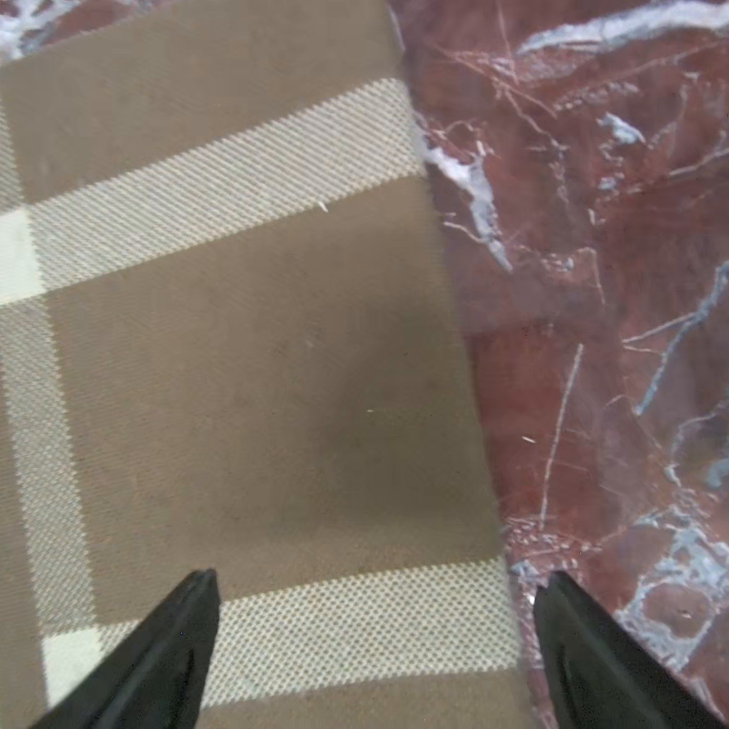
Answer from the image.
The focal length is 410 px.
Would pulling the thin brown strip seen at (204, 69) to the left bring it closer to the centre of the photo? No.
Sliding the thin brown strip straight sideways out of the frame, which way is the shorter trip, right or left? Left.
